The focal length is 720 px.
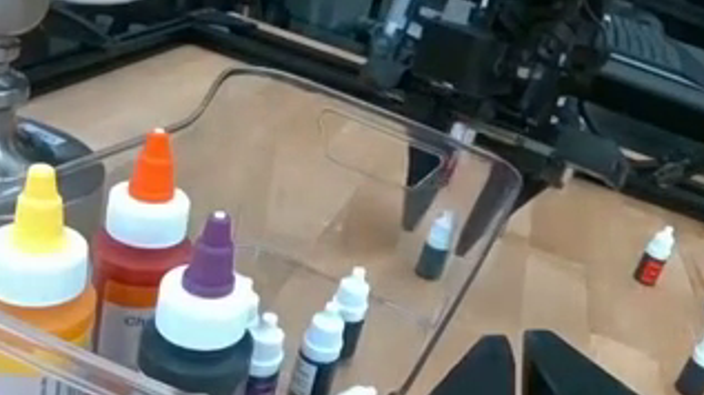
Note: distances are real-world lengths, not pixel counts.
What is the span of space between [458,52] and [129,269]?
21.9 centimetres

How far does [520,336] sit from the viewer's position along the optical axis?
438 millimetres

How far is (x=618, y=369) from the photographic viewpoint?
0.429 metres

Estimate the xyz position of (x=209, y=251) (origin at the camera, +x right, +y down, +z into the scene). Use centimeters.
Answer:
(-4.2, 1.7, 22.5)

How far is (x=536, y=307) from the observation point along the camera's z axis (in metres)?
0.475

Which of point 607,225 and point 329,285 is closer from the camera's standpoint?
point 329,285

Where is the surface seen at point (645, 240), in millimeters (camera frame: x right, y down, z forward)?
(270, 39, 631)

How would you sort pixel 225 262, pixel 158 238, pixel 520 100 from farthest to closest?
pixel 520 100
pixel 158 238
pixel 225 262

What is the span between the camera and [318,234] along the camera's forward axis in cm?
48.9

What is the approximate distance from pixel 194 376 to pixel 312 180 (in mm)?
269

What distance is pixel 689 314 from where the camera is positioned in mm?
522

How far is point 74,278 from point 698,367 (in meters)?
0.354

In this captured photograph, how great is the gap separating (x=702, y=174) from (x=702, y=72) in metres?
0.328

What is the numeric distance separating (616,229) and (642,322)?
16.2 centimetres

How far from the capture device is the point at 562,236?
0.595 meters

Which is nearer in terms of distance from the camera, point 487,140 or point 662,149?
point 487,140

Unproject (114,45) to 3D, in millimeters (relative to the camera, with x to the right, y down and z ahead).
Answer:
(-213, -138, 703)

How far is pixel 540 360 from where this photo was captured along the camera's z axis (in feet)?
0.295

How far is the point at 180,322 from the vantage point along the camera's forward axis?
0.226 metres

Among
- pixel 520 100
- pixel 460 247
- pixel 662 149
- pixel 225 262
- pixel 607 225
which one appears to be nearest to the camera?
pixel 225 262

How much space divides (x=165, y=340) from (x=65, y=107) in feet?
1.322

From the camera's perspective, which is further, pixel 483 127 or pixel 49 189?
pixel 483 127

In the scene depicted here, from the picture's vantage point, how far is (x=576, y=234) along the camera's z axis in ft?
1.990
